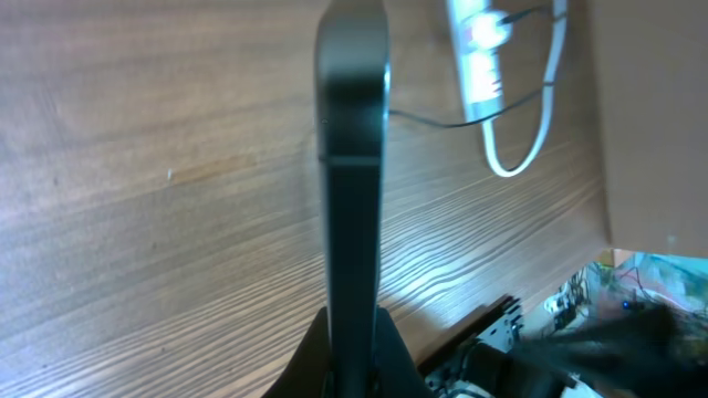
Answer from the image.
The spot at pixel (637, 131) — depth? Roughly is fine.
It's roughly 73 cm from the lens.

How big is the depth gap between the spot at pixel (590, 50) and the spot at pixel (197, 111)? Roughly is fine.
The spot at pixel (590, 50) is farther by 38 cm.

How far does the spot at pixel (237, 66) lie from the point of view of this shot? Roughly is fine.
Roughly 37 cm from the viewpoint.

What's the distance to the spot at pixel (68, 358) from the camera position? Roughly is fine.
31 cm from the camera.

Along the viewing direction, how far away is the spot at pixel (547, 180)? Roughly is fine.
That's 68 cm.

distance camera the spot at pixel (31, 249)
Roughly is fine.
Close to 29 cm.

